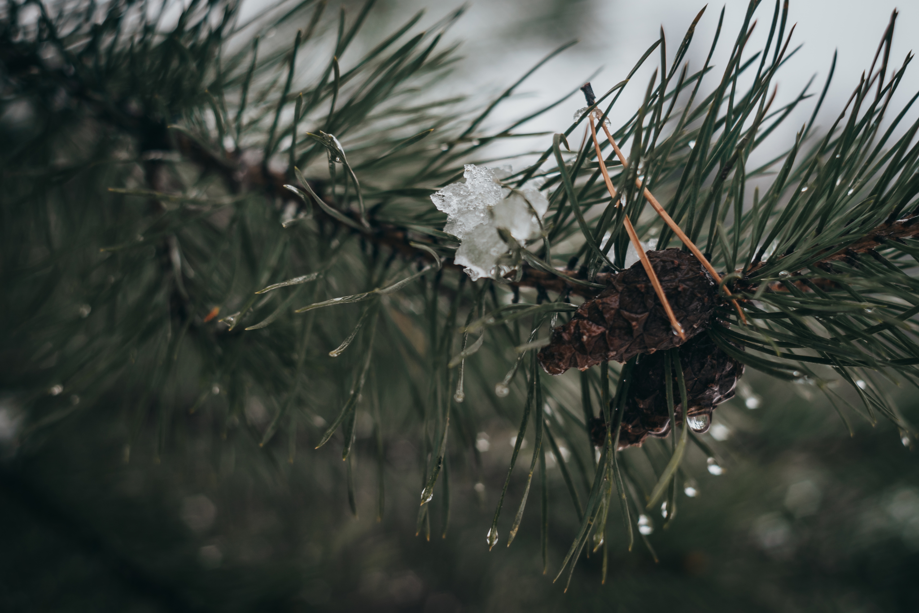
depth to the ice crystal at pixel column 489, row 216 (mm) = 115
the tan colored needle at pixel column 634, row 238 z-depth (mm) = 115
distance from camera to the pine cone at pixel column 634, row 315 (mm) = 112
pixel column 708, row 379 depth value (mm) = 118
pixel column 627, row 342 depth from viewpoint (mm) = 113
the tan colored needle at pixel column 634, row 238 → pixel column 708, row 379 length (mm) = 35
